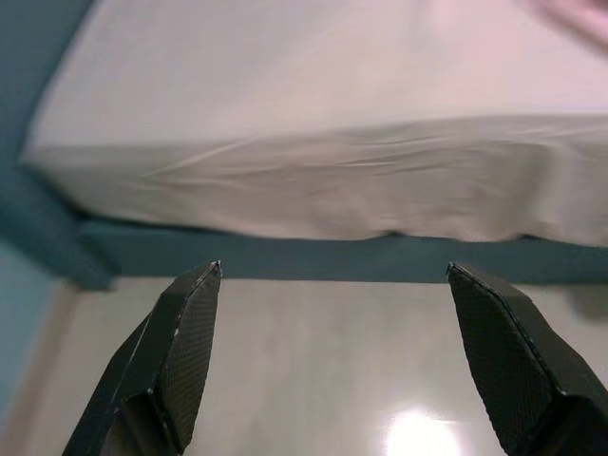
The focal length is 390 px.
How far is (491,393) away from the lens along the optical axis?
0.086 m

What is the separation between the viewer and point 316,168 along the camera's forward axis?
1.900 feet

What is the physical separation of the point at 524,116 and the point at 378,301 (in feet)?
1.615

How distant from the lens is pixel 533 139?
0.527 meters

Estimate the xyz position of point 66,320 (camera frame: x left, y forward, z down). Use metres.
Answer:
(0.517, 0.860, 0.203)

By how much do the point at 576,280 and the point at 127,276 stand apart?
1024 millimetres

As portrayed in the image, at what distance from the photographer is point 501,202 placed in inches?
24.24

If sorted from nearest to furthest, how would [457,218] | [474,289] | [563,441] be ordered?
[563,441] → [474,289] → [457,218]

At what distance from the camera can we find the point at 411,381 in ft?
2.590

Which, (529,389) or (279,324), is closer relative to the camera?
(529,389)

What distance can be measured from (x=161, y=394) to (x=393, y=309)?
84.3 centimetres

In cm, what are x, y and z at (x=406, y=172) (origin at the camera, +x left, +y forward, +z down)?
(-15.2, 57.6, -8.1)

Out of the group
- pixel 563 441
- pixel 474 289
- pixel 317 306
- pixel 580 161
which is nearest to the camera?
pixel 563 441

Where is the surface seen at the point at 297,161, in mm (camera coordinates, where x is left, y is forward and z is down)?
(7, 571, -96)

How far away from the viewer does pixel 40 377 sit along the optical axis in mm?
813

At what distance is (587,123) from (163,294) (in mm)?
613

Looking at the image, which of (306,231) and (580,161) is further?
(306,231)

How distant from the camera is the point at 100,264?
2.806 feet

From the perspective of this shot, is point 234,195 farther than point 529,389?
Yes

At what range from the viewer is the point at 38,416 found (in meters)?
0.808

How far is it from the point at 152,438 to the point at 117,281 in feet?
3.167

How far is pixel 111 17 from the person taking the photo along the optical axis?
2.674 feet

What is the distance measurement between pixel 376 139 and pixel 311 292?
0.450m
